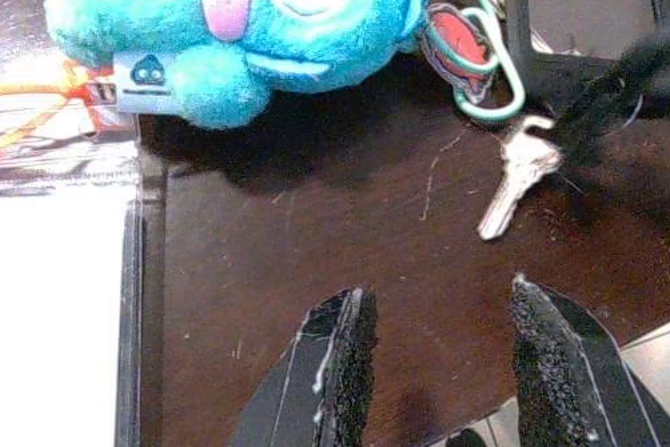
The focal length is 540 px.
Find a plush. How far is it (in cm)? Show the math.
Pixel: (236, 3)
Opposite edges: (48, 24), (422, 24)
Span in pixels = 422 - 48 = 374 px
Actual span ≈ 9.3 cm
Distance from the camera = focal length × actual span / span in pixels = 540 × 9.3 / 374 = 13.4 cm
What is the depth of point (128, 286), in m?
0.142
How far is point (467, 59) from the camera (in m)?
0.171
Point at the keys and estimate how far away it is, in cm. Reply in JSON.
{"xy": [515, 174], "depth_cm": 17.3}
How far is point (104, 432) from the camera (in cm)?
13.3
